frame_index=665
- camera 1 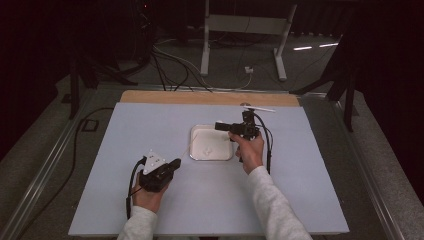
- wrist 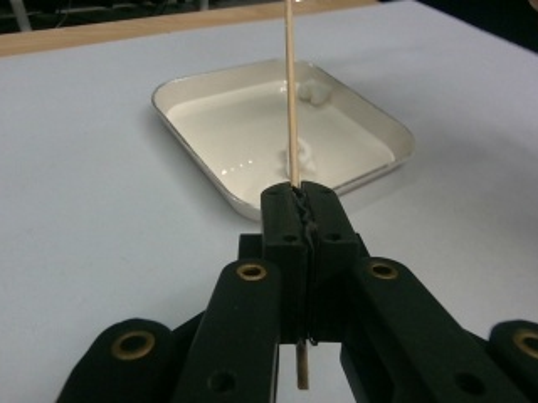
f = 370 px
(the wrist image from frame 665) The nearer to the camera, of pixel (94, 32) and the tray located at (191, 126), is the tray located at (191, 126).
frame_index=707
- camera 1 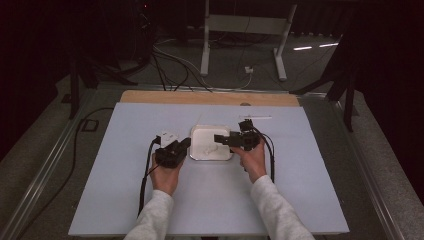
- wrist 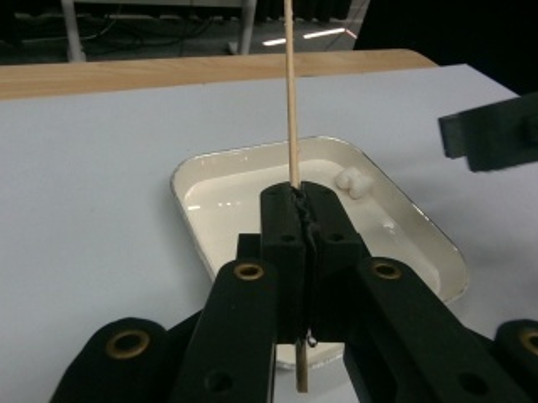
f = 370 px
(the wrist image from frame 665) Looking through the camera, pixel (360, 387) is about seventy-one millimetres away.
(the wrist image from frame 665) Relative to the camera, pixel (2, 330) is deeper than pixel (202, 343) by ninety-nine millimetres.
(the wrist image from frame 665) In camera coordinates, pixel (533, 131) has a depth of three hundred twenty-six millimetres.
